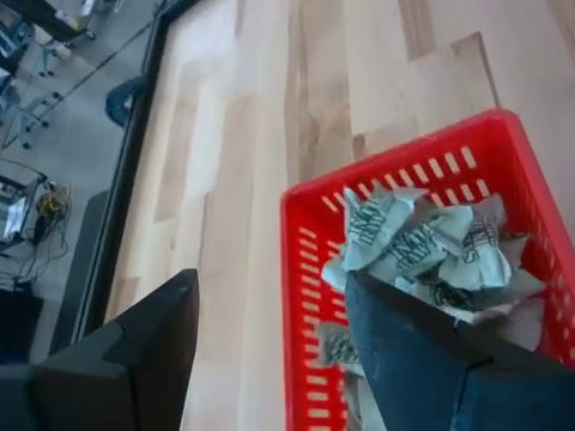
**What is the two-direction offset between the gripper axis and the red basket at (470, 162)? (Unit: millimeters) Positive means left and up.**
-97, 19

**Relative to the TCP, is the stray packet at (376, 216) off to the right?**
Yes.

**depth of the red basket
(Unit: millimeters)**
179

**How far is the stray packet at (376, 216) beyond where the jaws currently end, along the gripper axis? (Unit: millimeters)**
70

